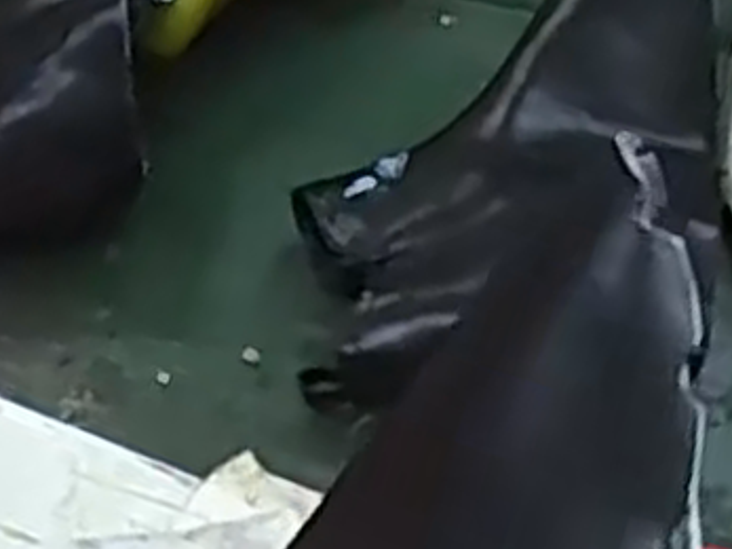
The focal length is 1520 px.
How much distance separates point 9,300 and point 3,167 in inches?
2.18

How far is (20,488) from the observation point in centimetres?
51.9

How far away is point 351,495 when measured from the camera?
25.5 cm

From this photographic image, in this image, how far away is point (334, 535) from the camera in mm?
253

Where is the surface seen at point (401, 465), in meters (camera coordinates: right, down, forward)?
(0.006, 0.031, 0.250)

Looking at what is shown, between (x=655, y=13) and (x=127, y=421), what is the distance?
0.28 metres

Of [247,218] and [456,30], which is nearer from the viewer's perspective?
[247,218]

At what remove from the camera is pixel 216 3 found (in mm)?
680

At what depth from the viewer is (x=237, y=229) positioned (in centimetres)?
65.6

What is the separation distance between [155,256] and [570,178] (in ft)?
0.59

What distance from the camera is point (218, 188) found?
2.199 feet

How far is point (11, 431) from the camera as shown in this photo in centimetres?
54.0

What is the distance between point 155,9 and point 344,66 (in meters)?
0.11

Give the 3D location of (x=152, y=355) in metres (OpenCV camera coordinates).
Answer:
(-0.087, 0.033, 0.616)

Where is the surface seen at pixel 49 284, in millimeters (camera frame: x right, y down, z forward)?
(-133, 4, 635)

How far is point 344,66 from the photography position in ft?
2.36

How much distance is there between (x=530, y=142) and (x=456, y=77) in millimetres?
74

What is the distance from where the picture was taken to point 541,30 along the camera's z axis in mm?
663
